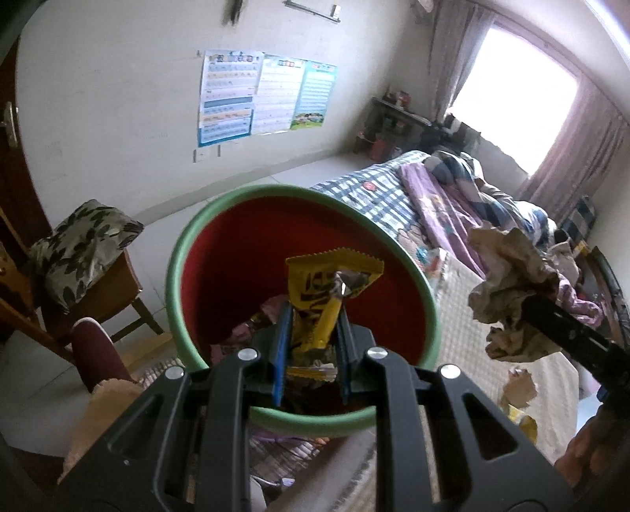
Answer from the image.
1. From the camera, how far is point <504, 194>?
It's roughly 1.22 meters from the lens.
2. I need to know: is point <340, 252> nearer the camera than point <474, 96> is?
Yes.
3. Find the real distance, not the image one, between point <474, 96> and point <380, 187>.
2.06 meters
